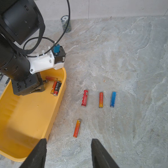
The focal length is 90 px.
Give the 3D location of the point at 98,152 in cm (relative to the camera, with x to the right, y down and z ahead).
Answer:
(1.1, 5.0, 7.5)

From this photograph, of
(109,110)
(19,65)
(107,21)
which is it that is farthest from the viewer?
(107,21)

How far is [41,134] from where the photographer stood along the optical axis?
0.25 metres

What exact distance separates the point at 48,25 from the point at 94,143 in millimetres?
545

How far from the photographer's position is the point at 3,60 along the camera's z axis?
14.9 cm

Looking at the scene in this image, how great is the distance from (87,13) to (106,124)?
471mm

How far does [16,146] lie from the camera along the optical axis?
0.23m

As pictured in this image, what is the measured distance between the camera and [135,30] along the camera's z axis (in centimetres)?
41.8

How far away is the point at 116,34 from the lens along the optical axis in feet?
1.36

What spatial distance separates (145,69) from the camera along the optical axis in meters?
0.34

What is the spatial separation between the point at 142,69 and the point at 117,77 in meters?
0.08

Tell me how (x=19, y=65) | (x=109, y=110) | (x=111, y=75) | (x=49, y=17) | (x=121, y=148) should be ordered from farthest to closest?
1. (x=49, y=17)
2. (x=111, y=75)
3. (x=109, y=110)
4. (x=121, y=148)
5. (x=19, y=65)

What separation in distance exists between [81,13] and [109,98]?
411mm

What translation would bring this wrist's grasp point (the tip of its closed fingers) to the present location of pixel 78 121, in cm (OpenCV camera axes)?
(-0.3, 4.3, 16.9)

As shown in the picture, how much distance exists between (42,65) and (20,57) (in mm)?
50

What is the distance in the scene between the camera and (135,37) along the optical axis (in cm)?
40.2

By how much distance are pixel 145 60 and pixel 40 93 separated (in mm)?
368

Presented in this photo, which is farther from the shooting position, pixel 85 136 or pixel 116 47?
pixel 116 47

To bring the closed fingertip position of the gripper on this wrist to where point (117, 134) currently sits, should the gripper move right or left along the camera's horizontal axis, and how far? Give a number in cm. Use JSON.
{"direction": "right", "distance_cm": 10.0}

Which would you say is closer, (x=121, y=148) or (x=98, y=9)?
(x=121, y=148)

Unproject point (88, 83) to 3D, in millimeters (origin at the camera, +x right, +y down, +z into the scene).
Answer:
(12, 1, 321)

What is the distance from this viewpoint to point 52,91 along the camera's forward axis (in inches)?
11.70

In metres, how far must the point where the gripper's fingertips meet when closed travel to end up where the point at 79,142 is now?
0.18

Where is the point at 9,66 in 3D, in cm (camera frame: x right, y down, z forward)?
(-14.5, -3.2, 16.3)

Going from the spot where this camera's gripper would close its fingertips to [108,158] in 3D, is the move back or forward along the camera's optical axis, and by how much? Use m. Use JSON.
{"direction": "back", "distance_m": 0.022}

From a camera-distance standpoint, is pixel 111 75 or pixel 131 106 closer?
pixel 131 106

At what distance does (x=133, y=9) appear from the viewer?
0.46 m
